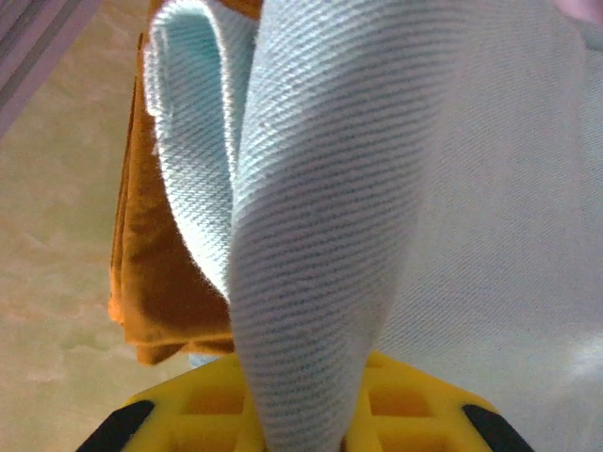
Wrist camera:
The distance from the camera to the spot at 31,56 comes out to 10.7 in.
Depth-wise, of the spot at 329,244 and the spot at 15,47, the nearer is the spot at 329,244.
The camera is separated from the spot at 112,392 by 9.8 in.
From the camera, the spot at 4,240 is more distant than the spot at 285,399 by 7.5 in.
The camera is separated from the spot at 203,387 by 2.6 in.
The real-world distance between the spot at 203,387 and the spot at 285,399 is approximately 0.8 in.
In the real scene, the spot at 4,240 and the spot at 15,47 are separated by 5.7 in, point to point.
